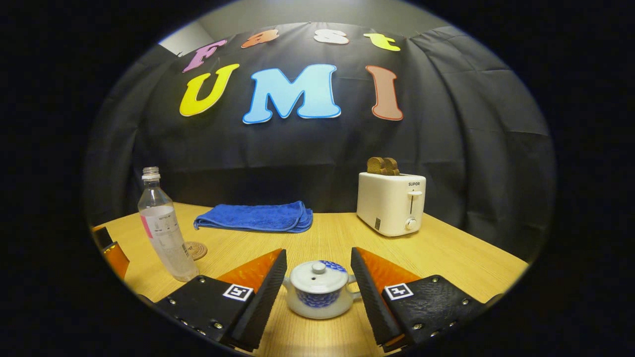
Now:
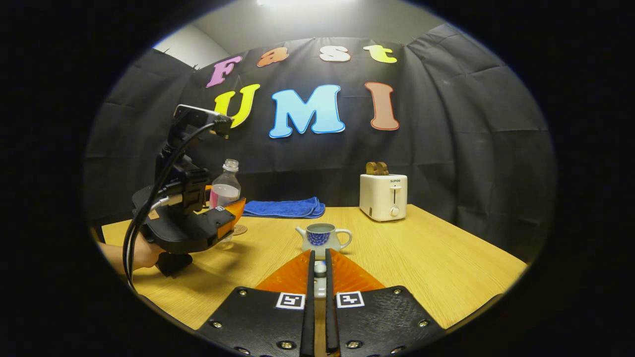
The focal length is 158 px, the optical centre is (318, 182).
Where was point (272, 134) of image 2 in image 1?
[246, 119]
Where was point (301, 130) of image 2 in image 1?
[284, 114]
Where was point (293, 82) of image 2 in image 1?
[280, 62]
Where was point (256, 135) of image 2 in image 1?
[227, 120]
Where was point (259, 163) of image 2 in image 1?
[228, 157]
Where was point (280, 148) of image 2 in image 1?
[255, 136]
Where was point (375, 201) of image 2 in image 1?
[385, 210]
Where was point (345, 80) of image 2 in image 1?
[341, 61]
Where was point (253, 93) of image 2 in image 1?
[230, 73]
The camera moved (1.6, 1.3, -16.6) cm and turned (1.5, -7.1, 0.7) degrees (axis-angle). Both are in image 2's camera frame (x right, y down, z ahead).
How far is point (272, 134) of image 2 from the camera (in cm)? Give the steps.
Match in image 1: (246, 119)
Lens distortion: too large to triangulate
Depth ≈ 69.6 cm
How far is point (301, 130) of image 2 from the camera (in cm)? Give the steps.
Match in image 1: (284, 114)
Lens distortion: too large to triangulate
Depth ≈ 68.7 cm
